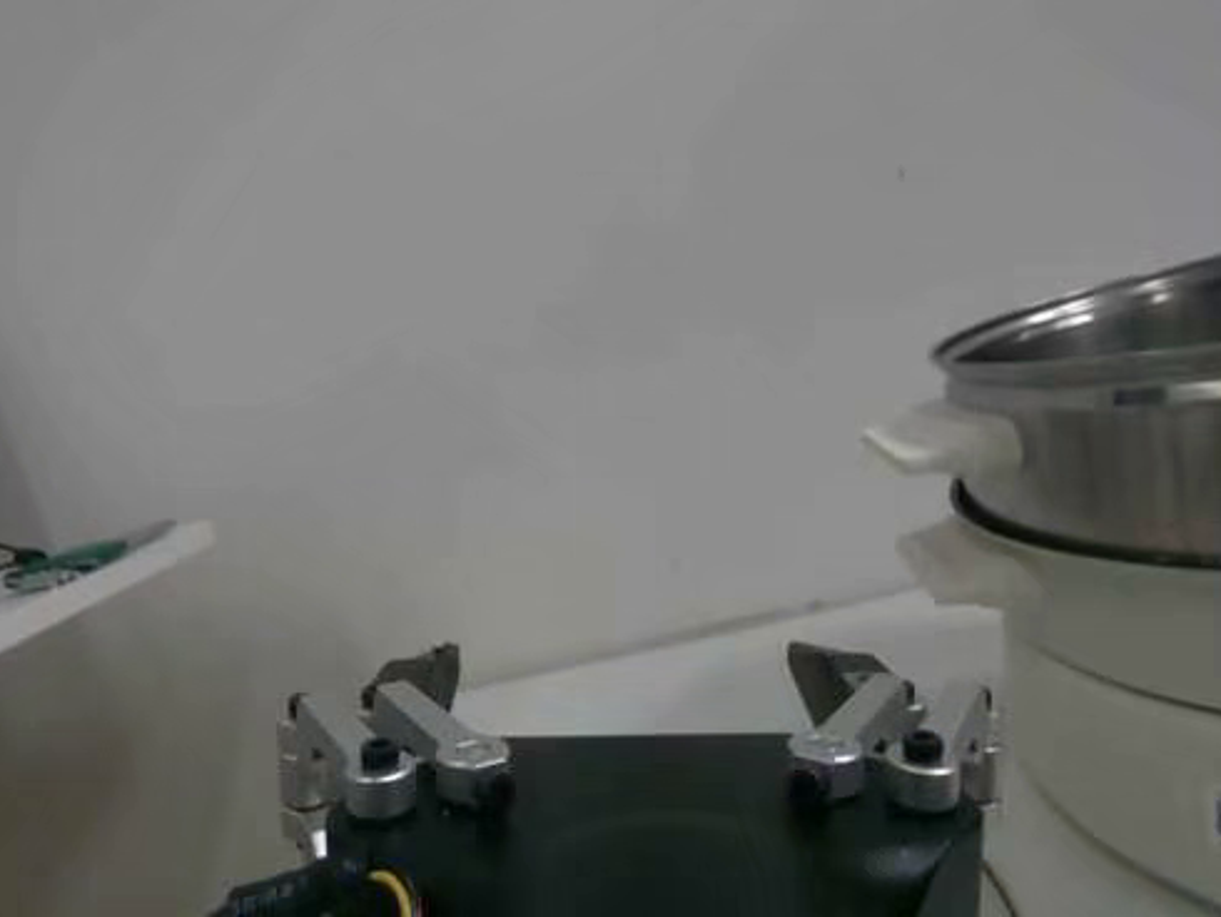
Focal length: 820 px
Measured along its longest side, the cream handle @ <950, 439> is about 6.6 cm.
